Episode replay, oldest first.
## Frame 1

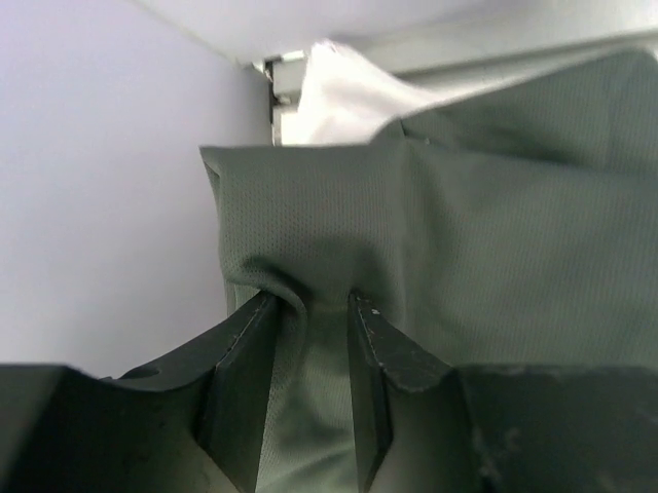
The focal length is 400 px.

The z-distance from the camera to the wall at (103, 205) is 18 cm.
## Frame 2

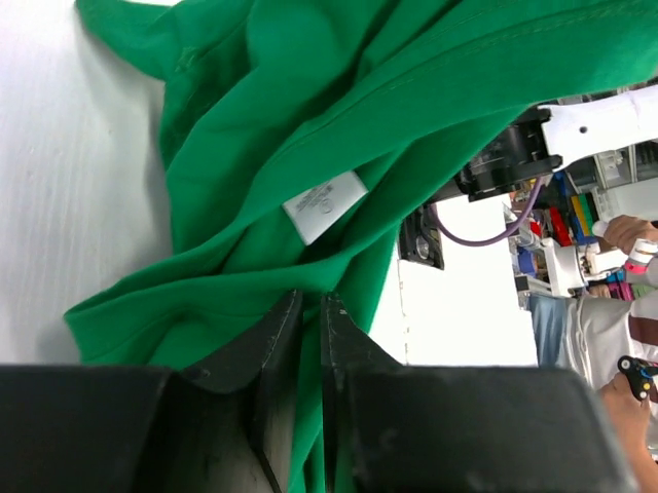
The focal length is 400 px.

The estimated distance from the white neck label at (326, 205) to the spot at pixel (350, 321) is 5 cm.
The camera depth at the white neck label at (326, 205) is 14 cm.
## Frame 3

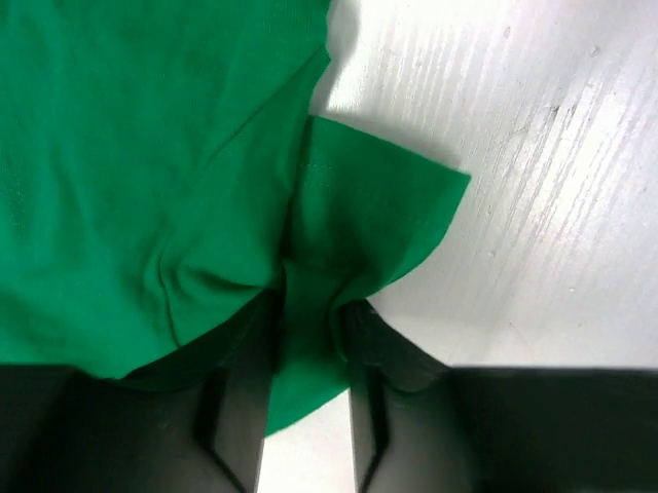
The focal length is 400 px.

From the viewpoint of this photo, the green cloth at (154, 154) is 13 cm away.
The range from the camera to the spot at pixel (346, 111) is 12 cm.
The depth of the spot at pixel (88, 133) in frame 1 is 17 cm.
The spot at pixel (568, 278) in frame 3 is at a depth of 13 cm.
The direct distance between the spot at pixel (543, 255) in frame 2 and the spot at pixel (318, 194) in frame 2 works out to 102 cm.
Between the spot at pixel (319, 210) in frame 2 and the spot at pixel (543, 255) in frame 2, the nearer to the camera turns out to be the spot at pixel (319, 210) in frame 2.
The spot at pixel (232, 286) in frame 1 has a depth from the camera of 14 cm.
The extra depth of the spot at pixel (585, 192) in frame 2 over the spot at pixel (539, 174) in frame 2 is 331 cm.
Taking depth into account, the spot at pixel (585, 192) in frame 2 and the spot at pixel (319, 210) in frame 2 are 433 cm apart.
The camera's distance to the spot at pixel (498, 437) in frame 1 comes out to 3 cm.
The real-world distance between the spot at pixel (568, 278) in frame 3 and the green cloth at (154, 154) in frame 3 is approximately 14 cm.
